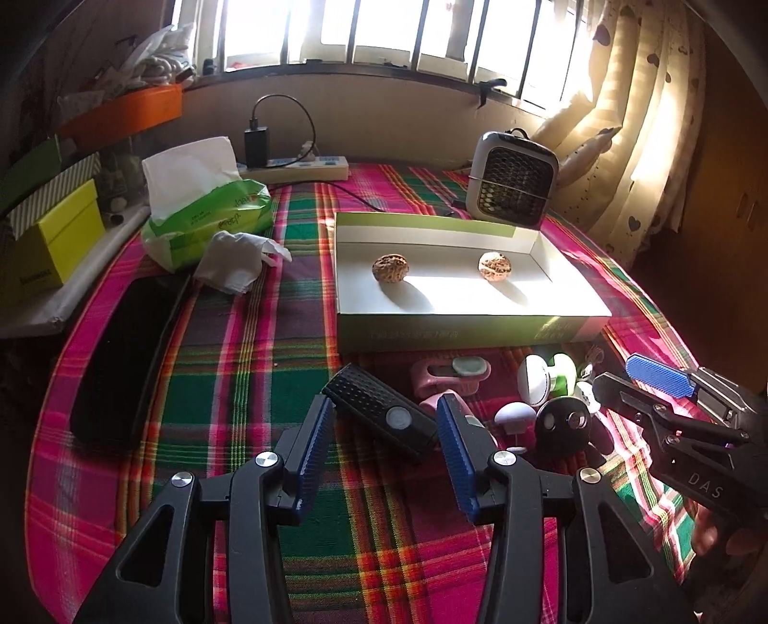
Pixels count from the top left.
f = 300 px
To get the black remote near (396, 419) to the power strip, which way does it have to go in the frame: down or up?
Up
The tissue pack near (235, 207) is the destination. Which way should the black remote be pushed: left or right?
Left
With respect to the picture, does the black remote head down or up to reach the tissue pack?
Up
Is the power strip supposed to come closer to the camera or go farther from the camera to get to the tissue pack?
Closer
